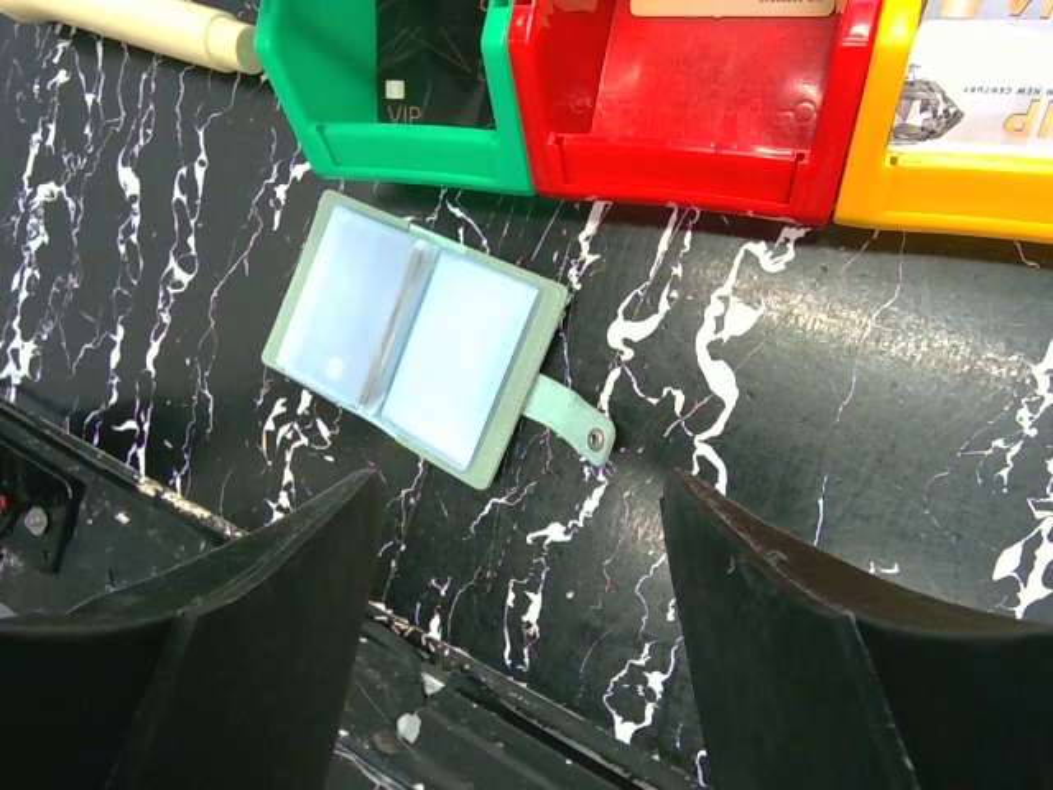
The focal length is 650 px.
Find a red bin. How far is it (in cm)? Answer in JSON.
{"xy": [726, 114], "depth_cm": 27.8}
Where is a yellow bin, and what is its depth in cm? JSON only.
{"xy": [941, 193], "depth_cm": 21.7}
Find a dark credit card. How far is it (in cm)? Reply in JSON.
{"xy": [430, 53], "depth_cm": 31.8}
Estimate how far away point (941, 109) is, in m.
0.238
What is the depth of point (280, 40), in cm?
27.6
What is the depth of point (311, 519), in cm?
11.1
